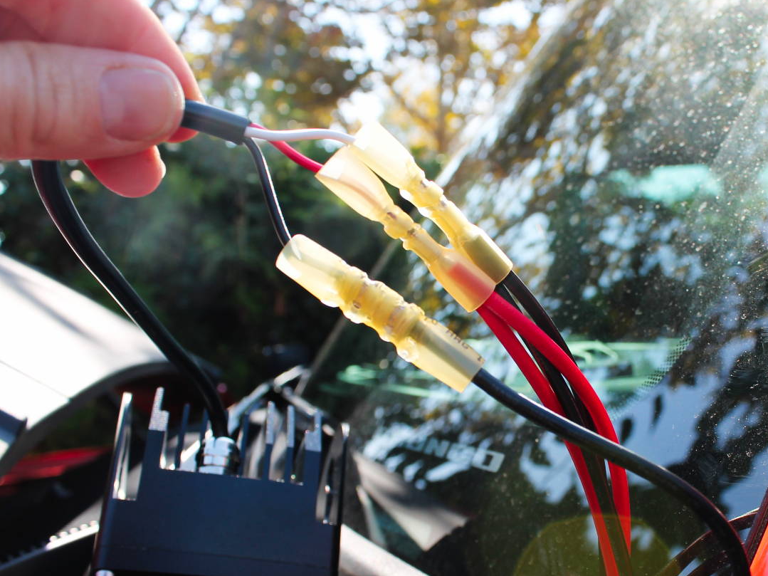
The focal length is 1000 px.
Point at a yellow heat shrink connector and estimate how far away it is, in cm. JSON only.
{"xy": [379, 312], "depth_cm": 18.3}
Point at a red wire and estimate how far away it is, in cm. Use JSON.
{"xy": [597, 516], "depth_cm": 22.8}
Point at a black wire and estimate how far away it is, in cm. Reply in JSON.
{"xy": [589, 458], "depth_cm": 22.5}
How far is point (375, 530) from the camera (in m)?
0.293
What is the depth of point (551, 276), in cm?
31.4
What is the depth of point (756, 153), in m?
0.263
